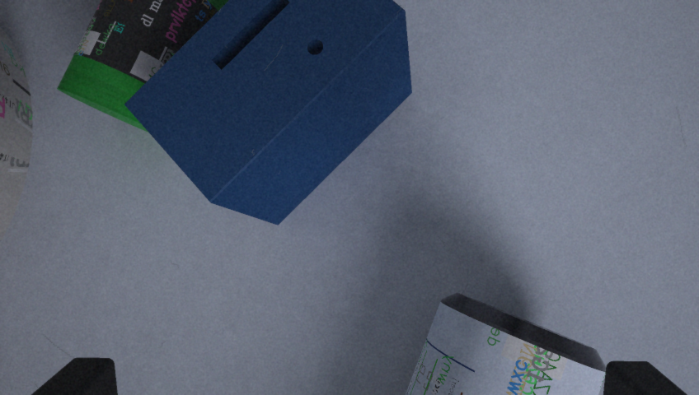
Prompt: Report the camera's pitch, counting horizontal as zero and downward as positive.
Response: ~76°.

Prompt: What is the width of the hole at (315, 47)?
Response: ~0.2in.

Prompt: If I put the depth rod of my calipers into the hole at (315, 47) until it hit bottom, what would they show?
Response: ~0.2in.

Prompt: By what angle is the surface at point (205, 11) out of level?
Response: ~72°.

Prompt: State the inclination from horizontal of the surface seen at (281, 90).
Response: ~0°.

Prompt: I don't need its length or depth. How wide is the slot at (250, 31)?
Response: ~0.2in.

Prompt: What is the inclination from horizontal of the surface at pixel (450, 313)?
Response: ~61°.

